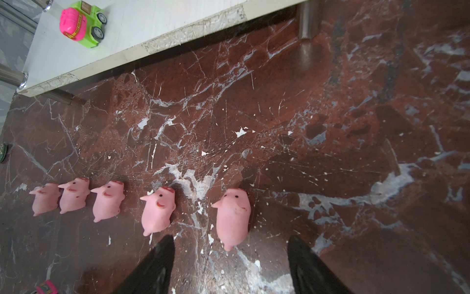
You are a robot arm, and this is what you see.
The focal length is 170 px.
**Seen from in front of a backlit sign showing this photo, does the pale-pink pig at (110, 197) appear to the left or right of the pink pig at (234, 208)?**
Left.

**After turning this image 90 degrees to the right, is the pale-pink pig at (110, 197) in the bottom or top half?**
Top.

